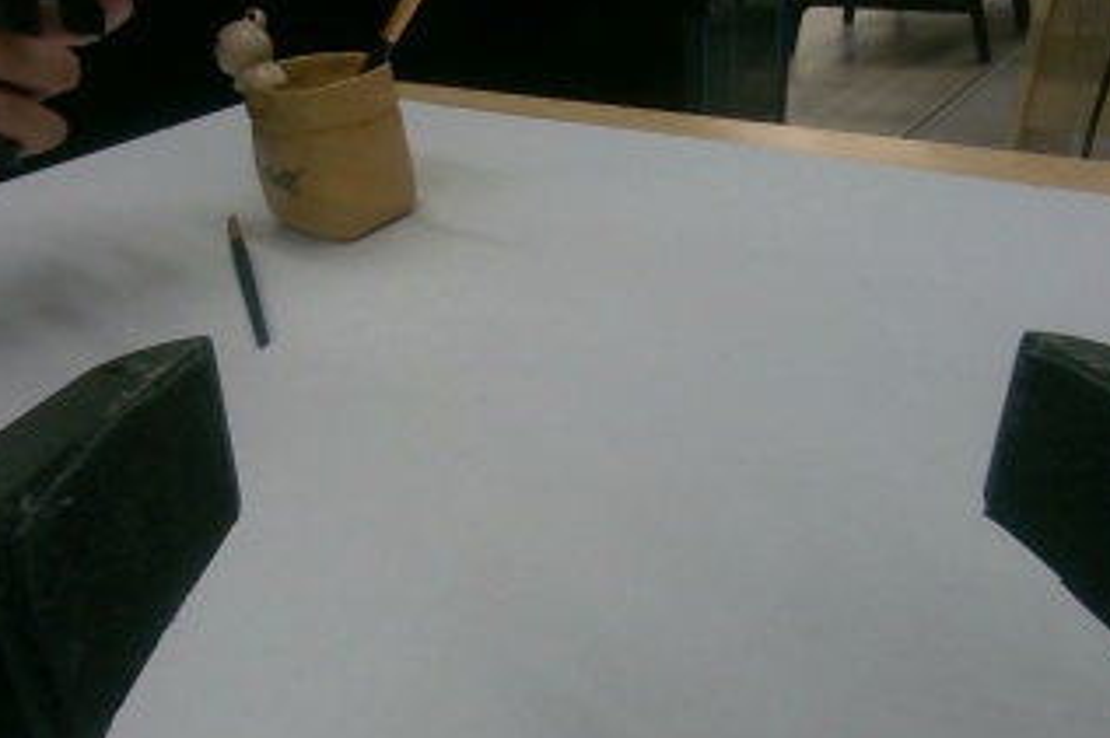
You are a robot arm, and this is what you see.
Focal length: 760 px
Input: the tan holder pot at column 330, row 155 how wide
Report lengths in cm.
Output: Just about 7.7 cm.
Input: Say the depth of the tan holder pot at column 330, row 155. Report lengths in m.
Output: About 0.365 m from the camera.
